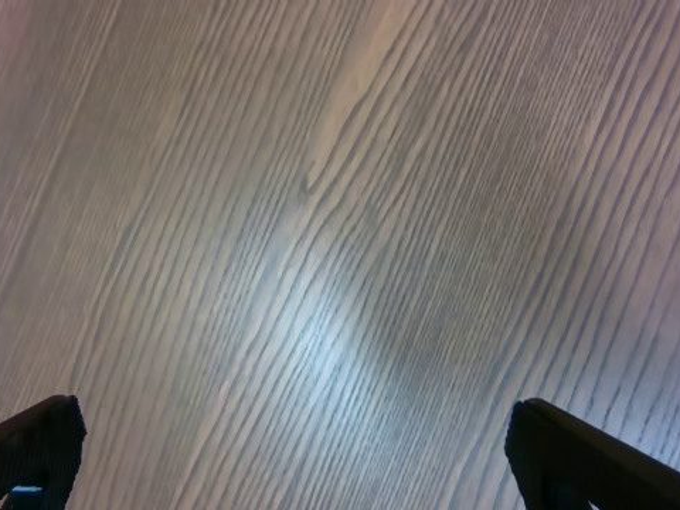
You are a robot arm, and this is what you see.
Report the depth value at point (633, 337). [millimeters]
296 millimeters
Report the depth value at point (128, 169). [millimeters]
351 millimeters
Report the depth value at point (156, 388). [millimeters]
332 millimeters
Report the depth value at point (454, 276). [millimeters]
313 millimeters
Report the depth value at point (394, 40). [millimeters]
332 millimeters
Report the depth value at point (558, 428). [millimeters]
82 millimeters
